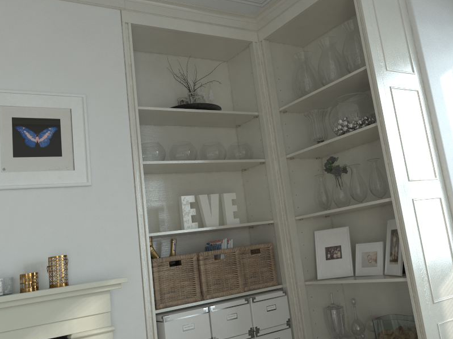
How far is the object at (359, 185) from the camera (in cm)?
306.5
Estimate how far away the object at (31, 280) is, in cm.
228.1
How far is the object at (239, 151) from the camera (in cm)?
342.5
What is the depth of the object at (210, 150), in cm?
329.9
